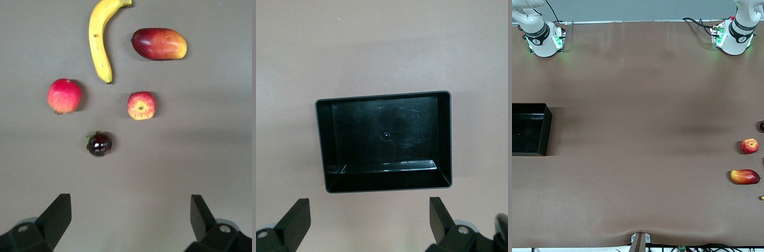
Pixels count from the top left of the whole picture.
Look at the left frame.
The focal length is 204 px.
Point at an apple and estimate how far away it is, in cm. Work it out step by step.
Location: (142, 105)
Opposite edges: (127, 106), (156, 106)
Size in pixels = 156 - 127 = 29 px
True size ≈ 6.4 cm
Depth = focal length * true size / size in pixels = 204 * 6.4 / 29 = 45.0 cm
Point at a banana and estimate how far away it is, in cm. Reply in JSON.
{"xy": [100, 42], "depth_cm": 44.8}
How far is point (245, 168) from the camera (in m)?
0.54
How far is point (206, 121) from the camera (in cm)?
51.4
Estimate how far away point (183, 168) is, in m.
0.55
